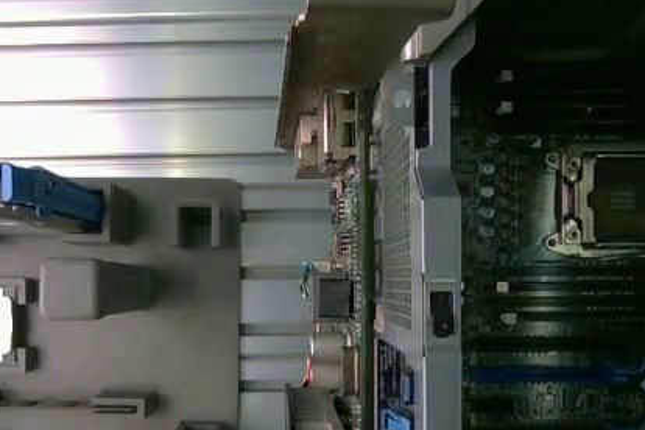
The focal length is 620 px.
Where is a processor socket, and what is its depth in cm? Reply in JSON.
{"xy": [620, 192], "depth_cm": 40.2}
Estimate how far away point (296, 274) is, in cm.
42.8
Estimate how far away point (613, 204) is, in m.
0.403
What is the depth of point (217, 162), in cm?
42.8
